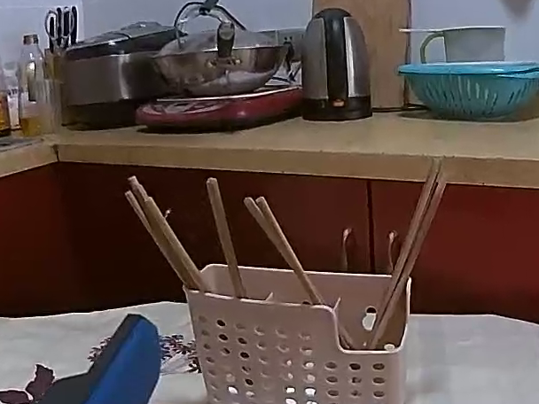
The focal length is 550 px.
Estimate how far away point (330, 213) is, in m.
0.819
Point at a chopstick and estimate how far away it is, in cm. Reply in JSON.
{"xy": [149, 212], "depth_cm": 40.2}
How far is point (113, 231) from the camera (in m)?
1.034
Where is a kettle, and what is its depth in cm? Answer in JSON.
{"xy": [336, 56], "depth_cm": 106.0}
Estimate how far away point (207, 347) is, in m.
0.444
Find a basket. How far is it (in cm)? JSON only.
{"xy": [282, 380], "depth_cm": 42.5}
